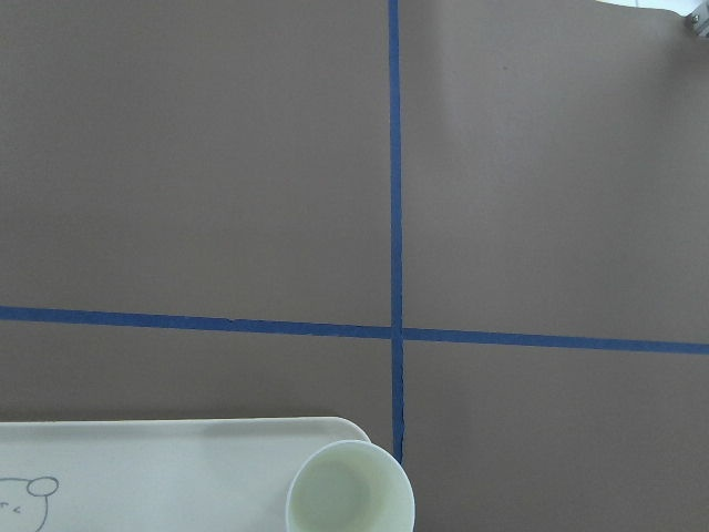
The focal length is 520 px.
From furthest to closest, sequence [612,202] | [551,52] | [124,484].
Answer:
[551,52] → [612,202] → [124,484]

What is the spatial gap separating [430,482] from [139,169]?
0.34 metres

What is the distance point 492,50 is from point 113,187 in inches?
15.55

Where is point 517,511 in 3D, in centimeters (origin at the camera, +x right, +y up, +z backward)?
(12.7, -18.8, -40.0)

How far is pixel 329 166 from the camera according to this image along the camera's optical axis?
459 millimetres

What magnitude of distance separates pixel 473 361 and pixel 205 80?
0.34 metres

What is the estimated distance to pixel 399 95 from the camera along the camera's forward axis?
1.632 ft

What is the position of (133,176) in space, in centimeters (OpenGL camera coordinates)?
(-18.1, 7.5, -42.2)

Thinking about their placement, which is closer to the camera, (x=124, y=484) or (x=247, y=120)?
(x=124, y=484)

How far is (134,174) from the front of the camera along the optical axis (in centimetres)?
42.2

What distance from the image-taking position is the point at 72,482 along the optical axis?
0.35m

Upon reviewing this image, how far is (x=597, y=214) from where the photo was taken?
0.50 m

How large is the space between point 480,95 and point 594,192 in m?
0.15

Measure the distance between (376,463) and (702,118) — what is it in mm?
518

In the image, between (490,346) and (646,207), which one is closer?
(490,346)

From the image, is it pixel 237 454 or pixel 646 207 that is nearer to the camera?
pixel 237 454

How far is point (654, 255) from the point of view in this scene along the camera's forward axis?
498mm

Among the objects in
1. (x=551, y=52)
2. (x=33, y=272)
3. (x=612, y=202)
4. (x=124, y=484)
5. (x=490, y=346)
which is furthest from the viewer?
(x=551, y=52)

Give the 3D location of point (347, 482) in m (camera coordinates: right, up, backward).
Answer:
(-0.006, -0.158, -0.380)

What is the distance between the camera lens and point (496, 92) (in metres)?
0.52

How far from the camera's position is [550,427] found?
42.5cm

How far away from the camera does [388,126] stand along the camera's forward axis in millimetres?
484

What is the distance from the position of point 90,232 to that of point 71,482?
18.2cm
